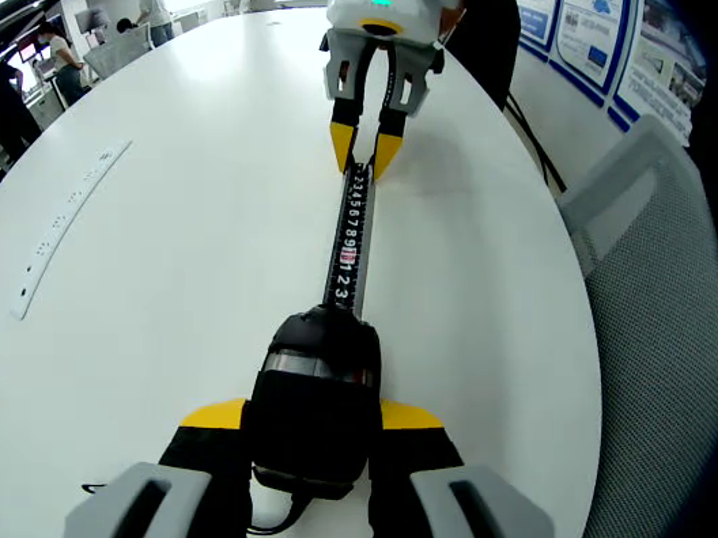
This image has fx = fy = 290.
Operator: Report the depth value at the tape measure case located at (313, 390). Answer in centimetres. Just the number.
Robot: 8.7
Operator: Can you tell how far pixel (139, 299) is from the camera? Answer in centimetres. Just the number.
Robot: 17.5
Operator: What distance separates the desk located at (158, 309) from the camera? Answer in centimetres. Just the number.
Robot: 17.4
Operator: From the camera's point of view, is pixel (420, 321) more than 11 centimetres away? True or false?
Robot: true
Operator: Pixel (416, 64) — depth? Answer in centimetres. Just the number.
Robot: 18.7
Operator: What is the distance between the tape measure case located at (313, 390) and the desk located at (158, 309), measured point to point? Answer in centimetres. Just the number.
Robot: 16.0
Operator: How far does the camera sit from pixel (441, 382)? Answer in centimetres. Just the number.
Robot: 17.0
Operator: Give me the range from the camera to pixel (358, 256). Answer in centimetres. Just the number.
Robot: 20.1
